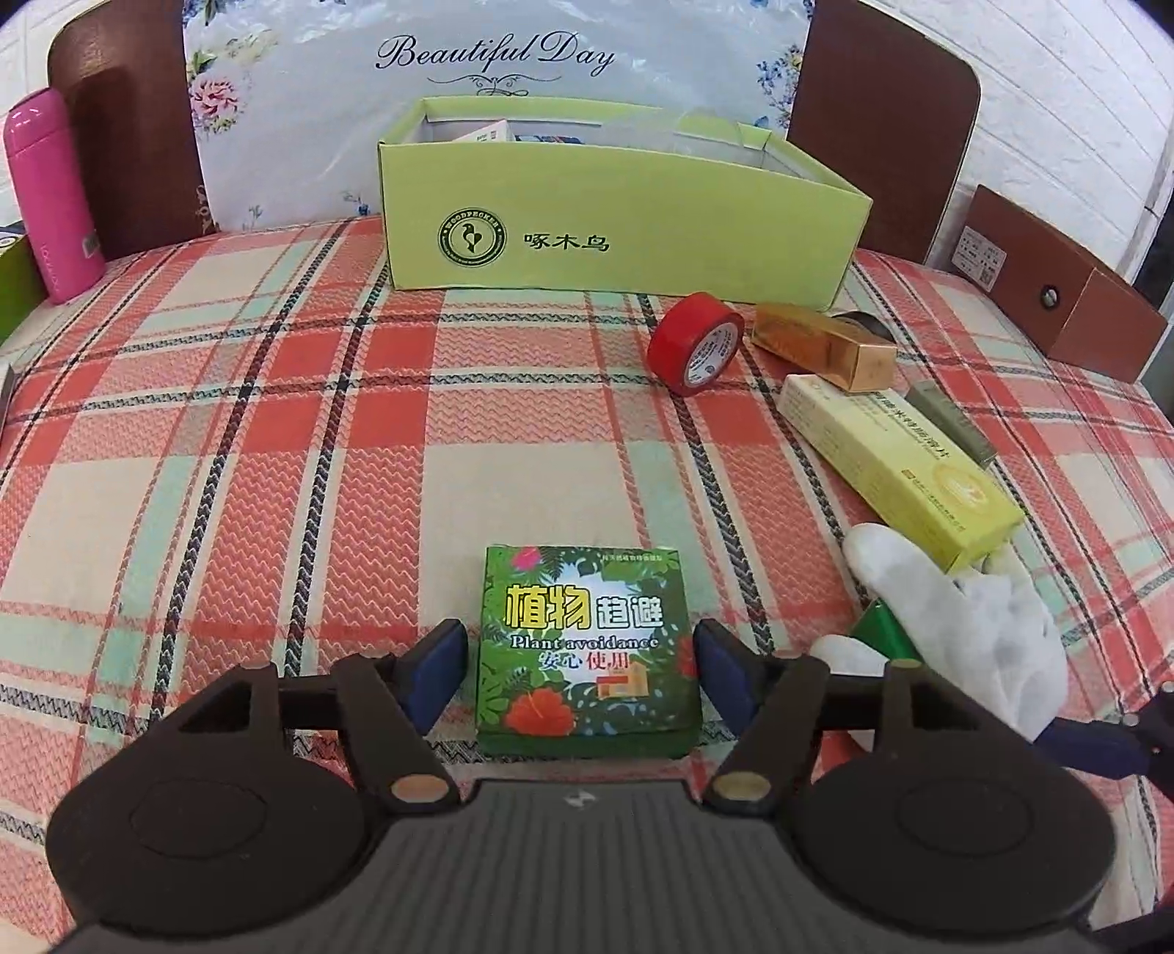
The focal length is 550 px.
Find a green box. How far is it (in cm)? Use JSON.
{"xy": [585, 649], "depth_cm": 13.3}
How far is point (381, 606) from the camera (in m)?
0.167
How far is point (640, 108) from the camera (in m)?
0.336
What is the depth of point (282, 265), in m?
0.299
